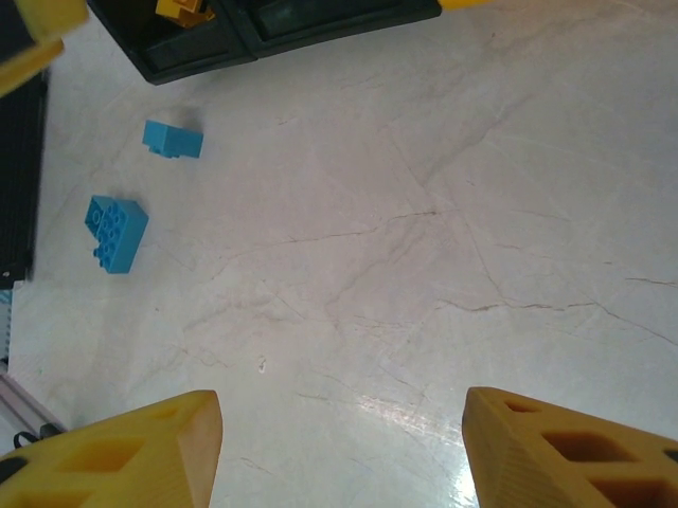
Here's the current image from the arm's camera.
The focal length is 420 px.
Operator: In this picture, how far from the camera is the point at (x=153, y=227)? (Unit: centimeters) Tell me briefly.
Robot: Measured from the camera, the point at (x=153, y=227) is 37.4 cm away.
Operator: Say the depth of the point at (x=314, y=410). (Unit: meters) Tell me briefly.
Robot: The point at (x=314, y=410) lies at roughly 0.261 m from the camera.
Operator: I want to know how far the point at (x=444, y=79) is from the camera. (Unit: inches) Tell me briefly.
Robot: The distance between the lens and the point at (x=444, y=79) is 8.4 in.
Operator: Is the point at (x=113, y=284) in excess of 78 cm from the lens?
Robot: no
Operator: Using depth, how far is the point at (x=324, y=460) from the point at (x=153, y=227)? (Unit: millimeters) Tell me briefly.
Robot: Taking depth into account, the point at (x=324, y=460) and the point at (x=153, y=227) are 249 mm apart.
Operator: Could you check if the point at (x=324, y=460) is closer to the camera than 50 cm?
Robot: yes
